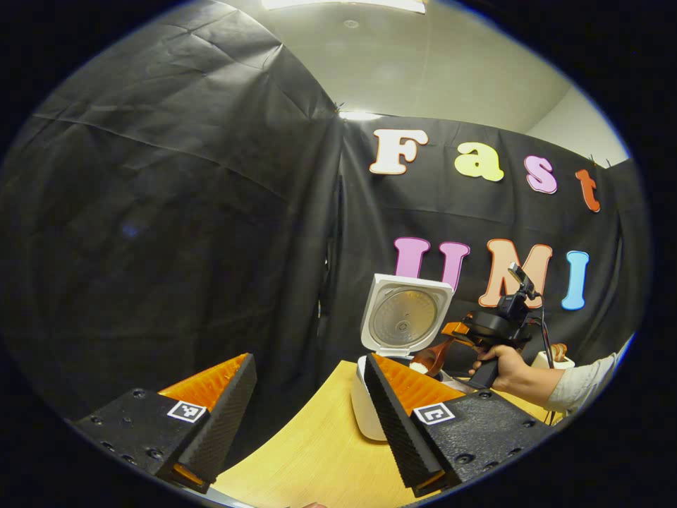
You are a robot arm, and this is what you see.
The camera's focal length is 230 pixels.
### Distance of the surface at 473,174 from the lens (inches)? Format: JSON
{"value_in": 31.7}

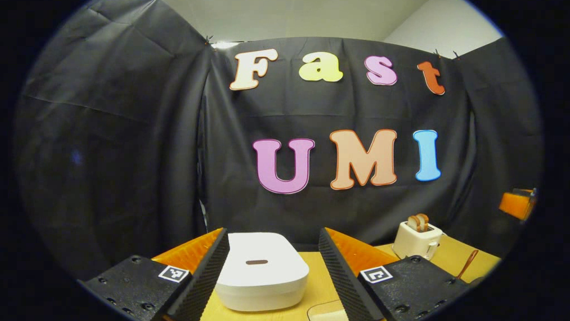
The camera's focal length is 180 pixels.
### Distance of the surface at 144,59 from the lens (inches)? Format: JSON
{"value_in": 15.7}

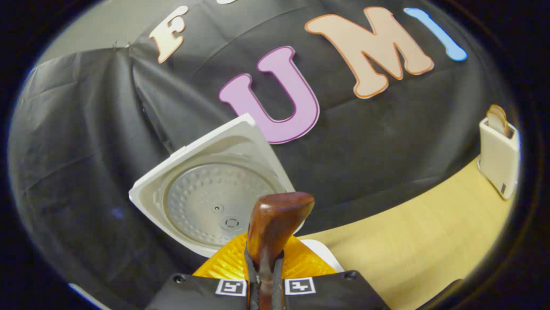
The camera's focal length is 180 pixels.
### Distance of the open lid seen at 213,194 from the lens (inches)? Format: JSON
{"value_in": 8.3}

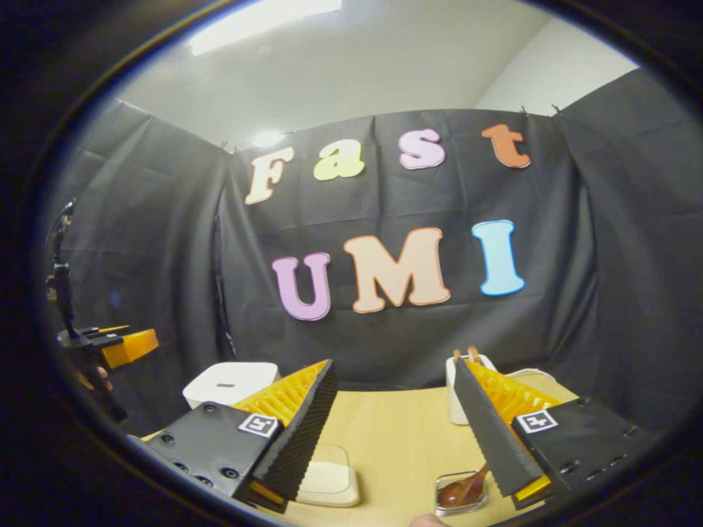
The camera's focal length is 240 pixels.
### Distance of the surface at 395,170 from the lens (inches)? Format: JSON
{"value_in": 35.9}

